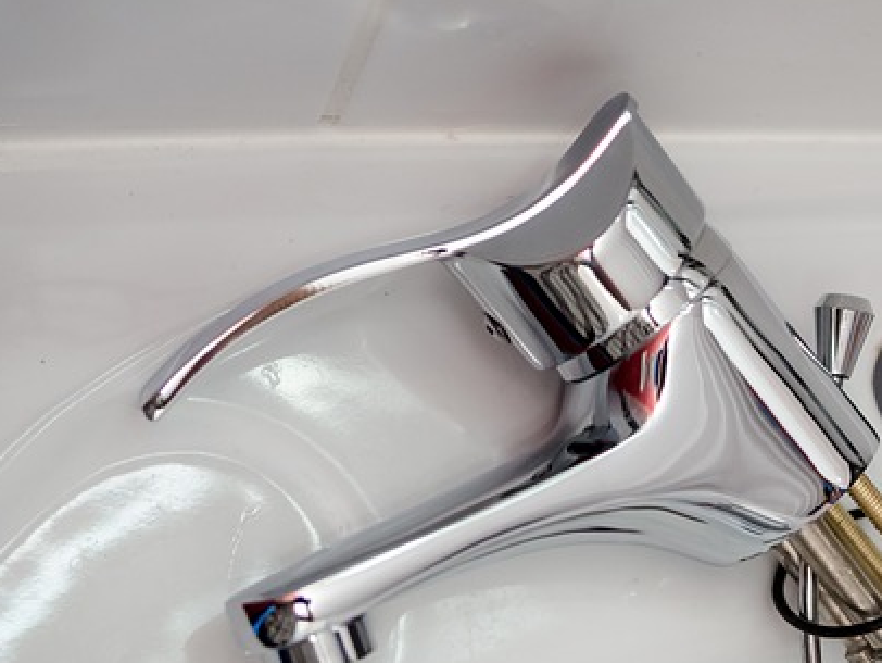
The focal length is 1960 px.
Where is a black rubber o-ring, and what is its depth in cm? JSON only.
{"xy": [880, 618], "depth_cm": 47.7}
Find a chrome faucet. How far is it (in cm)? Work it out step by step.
Location: (633, 396)
Endpoints: (229, 605), (776, 311)
Size in pixels = √((776 − 229)² + (605 − 311)²) = 621 px
True size ≈ 14.1 cm
Depth = focal length × true size / size in pixels = 1960 × 14.1 / 621 = 44.5 cm
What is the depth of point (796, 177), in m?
0.511
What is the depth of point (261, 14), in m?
0.446
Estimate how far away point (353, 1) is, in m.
0.447
